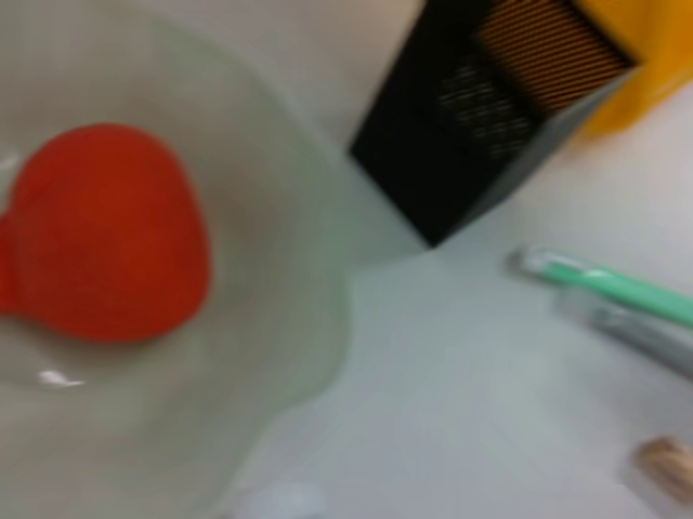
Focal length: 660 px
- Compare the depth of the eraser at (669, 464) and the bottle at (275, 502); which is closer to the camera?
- the bottle
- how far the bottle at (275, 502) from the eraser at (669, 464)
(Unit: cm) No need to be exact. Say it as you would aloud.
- nineteen centimetres
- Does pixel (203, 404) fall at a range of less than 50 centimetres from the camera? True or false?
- true
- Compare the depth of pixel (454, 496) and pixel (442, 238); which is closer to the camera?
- pixel (454, 496)
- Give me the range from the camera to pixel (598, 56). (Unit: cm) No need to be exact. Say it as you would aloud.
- twenty-nine centimetres
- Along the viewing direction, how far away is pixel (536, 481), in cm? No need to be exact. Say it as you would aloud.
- thirty centimetres
